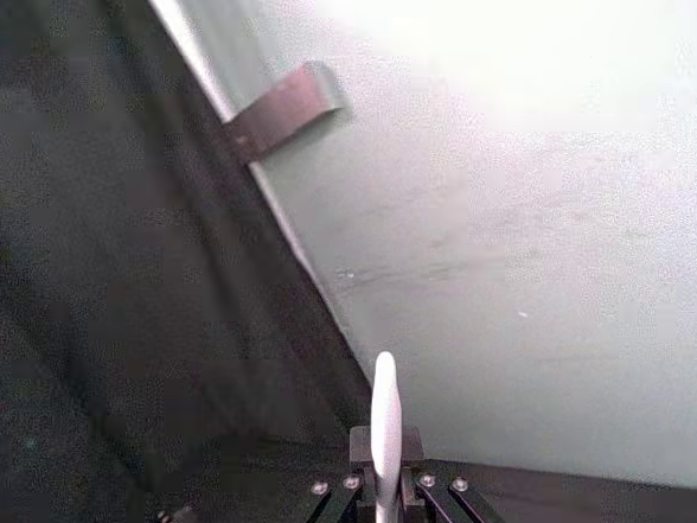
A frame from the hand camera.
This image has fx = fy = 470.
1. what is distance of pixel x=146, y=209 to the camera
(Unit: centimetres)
It's 90.2 centimetres away.
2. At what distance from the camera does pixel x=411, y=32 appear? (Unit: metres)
0.679 metres.
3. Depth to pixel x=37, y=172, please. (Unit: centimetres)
It's roughly 80.5 centimetres from the lens.
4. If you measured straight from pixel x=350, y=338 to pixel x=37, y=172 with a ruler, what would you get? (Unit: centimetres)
Looks like 67.8 centimetres.
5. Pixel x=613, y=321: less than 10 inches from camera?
No.
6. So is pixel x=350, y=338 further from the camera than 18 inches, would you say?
Yes.
